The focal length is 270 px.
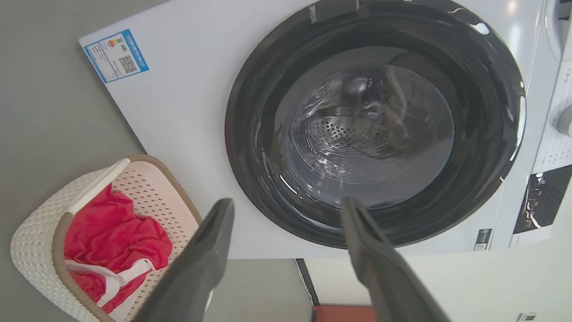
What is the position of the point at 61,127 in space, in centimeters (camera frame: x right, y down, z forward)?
(-39.4, -5.9, 47.7)

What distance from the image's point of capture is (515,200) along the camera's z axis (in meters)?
0.522

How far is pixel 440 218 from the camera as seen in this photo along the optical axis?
524mm

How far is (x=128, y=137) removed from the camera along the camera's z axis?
1.992 ft

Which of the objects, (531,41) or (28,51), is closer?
(531,41)

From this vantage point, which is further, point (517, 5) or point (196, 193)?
point (196, 193)

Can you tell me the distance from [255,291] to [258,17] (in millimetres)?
1025

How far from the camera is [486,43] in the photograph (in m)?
0.366

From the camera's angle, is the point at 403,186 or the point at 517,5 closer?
the point at 517,5

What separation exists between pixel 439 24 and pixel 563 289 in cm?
203.4

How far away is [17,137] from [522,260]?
2.074 m

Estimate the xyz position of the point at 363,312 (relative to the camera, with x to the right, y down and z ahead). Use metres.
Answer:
(0.594, 1.169, 1.951)

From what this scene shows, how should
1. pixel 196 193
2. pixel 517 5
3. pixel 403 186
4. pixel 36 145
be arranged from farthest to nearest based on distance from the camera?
pixel 196 193, pixel 403 186, pixel 36 145, pixel 517 5

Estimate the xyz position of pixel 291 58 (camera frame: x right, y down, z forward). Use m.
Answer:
(0.009, -0.158, 0.434)

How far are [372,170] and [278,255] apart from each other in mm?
356

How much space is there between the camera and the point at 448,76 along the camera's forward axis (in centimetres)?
40.3

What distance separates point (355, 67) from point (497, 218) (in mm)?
447

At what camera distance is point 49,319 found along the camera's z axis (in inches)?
15.07

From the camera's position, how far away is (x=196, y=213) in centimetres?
55.3

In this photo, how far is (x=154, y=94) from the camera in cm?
53.5

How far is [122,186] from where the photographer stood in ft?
1.709

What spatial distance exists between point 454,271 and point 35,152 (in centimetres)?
196.3

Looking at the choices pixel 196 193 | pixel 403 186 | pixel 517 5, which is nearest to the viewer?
pixel 517 5
